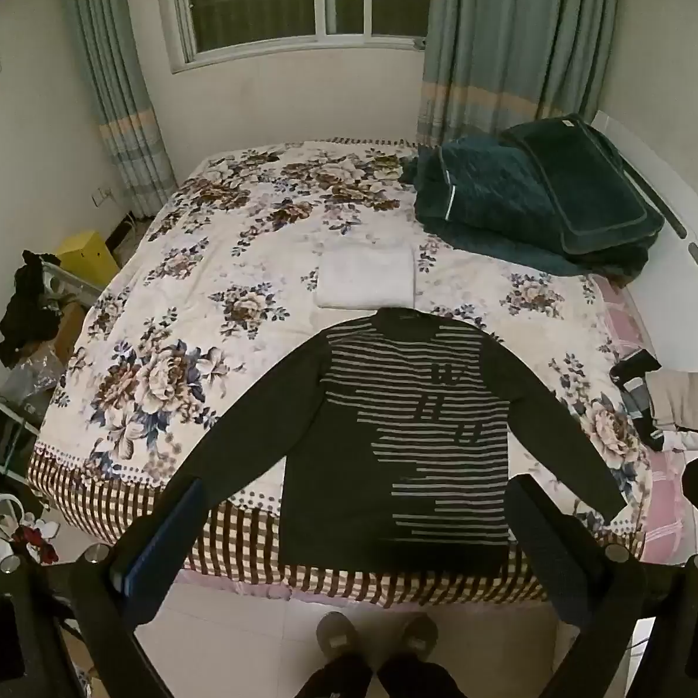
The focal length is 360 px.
With respect to the camera, is the yellow box near [83, 255] moved farther or closer when it's brought to the white garment near [359, 276]? closer
Determine if the white garment near [359, 276] sits right or left of the yellow box near [83, 255] in the picture. right
Is the white garment near [359, 276] more than 50 centimeters wide? no
